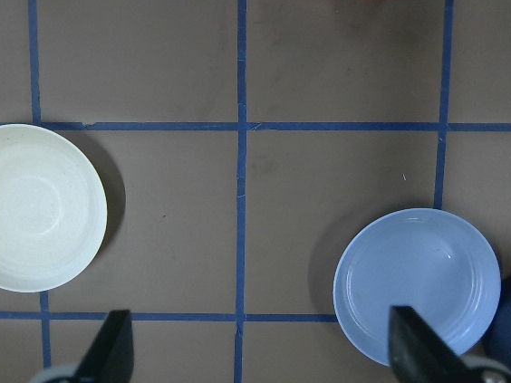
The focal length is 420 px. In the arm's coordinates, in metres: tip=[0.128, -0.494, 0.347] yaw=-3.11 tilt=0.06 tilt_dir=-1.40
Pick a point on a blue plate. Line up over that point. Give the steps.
Blue plate: pixel (422, 258)
Where the gripper would land: (240, 198)
Error right in the picture ≈ 0.220 m
Error up in the picture ≈ -0.079 m
Picture right, in the arm's axes = (cos(yaw), sin(yaw)) = (cos(-3.11), sin(-3.11)) = (-1.000, -0.032)
Picture up, in the arm's axes = (-sin(yaw), cos(yaw)) = (0.032, -1.000)
Move = error right · picture right + error up · picture up = 0.220 · (-1.000, -0.032) + (-0.079) · (0.032, -1.000) = (-0.223, 0.072) m
Goal = tip + move = (0.128, -0.494) + (-0.223, 0.072) = (-0.095, -0.422) m
Distance to move = √((-0.223)² + 0.072²) = 0.234 m
Lined up already (within 0.02 m)? 0.234 ≥ 0.02, so no
